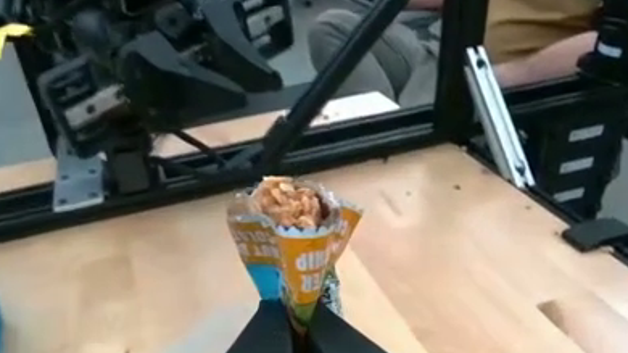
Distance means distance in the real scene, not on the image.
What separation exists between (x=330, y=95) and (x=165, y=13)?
24.6 centimetres

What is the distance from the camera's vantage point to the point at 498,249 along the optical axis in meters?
0.456

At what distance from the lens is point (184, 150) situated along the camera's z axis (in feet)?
1.938

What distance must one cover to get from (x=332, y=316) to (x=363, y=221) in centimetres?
40.3

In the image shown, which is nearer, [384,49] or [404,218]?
[404,218]

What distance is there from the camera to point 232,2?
33.7 centimetres

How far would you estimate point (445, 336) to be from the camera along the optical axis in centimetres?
37.1

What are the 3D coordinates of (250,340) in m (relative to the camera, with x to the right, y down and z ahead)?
(-0.010, 0.026, 0.081)

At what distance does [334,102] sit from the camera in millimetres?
751

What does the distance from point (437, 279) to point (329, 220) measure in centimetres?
34.5

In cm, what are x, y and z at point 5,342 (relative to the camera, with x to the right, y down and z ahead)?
(-23.5, 12.6, 35.9)

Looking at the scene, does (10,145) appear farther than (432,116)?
Yes

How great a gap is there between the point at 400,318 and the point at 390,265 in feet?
0.203

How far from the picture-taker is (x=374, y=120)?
0.642 metres

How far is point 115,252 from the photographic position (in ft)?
1.501

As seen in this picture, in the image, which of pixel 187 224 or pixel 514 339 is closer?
pixel 514 339

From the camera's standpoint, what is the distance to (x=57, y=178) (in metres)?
0.533

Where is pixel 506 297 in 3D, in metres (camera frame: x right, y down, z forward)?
(0.141, 0.091, 0.404)

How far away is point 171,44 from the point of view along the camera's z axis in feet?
1.044

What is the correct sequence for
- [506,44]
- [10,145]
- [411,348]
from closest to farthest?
1. [411,348]
2. [506,44]
3. [10,145]

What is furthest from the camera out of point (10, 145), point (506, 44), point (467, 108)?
point (10, 145)

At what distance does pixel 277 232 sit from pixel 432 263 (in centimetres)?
36.6

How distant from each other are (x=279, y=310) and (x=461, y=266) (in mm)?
366
